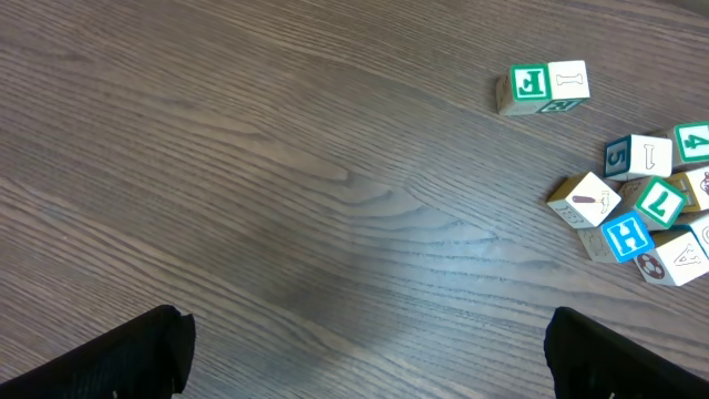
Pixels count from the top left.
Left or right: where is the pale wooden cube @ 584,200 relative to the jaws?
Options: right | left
right
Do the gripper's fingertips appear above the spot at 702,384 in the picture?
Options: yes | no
yes
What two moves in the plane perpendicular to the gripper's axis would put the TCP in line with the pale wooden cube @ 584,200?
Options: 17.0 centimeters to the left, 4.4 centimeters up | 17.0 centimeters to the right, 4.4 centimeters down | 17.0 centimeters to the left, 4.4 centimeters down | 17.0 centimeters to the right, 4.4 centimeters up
17.0 centimeters to the right, 4.4 centimeters down
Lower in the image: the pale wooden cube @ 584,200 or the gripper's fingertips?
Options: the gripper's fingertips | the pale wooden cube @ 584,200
the gripper's fingertips
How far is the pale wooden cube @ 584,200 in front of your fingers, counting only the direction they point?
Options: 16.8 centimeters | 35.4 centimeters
16.8 centimeters
